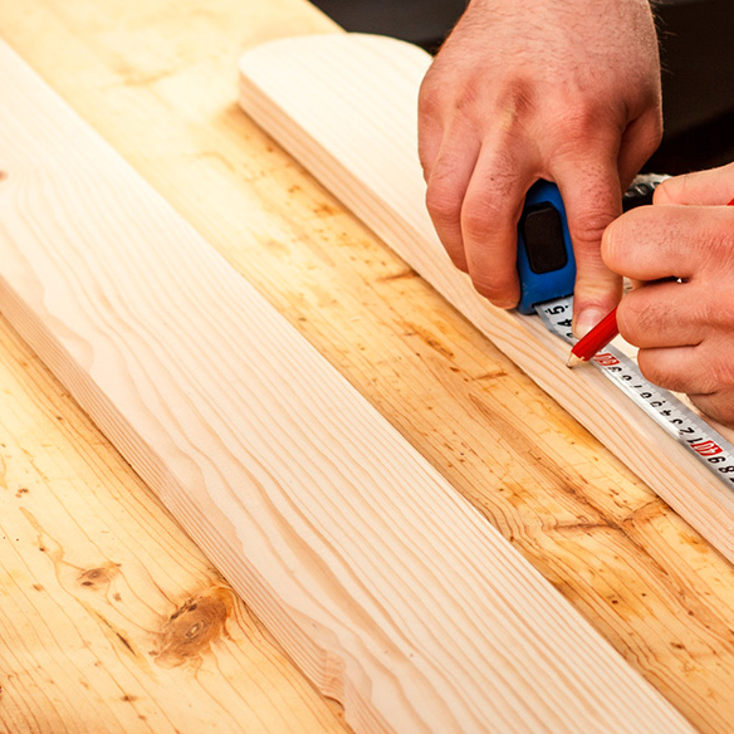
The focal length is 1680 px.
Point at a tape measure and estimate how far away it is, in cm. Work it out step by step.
Position in the image: (544, 248)
Edges: (544, 182), (544, 301)
Size in pixels = 301 - 182 = 119 px
True size ≈ 5.3 cm
Distance from the camera = focal length × true size / size in pixels = 1680 × 5.3 / 119 = 74.8 cm
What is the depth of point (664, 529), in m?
0.669
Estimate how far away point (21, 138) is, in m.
0.873
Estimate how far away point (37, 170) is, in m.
0.849
